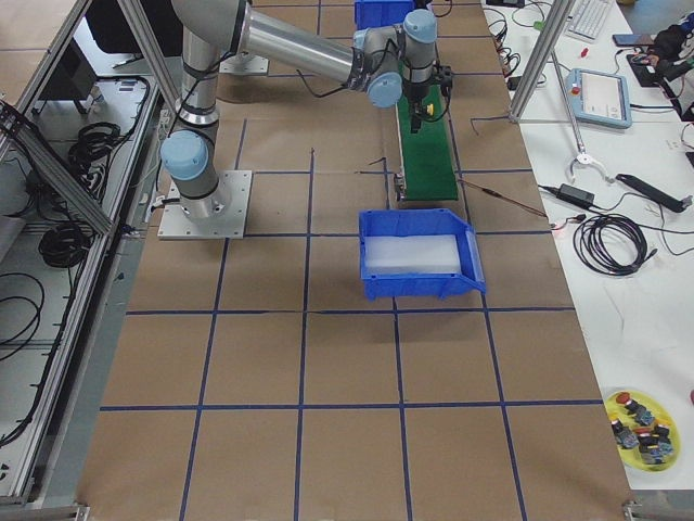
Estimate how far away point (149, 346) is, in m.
1.02
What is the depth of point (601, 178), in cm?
136.9
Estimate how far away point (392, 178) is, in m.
1.26
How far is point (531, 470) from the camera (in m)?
0.87
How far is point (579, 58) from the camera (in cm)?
169.5
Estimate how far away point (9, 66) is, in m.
1.53
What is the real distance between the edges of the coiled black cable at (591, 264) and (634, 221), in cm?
21.8
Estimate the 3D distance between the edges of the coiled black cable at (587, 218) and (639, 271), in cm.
21.0
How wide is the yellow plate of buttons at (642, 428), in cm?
18.0
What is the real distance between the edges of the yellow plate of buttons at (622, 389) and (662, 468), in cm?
17.8
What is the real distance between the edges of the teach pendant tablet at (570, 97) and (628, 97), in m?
0.22
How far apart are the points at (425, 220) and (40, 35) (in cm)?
175.4
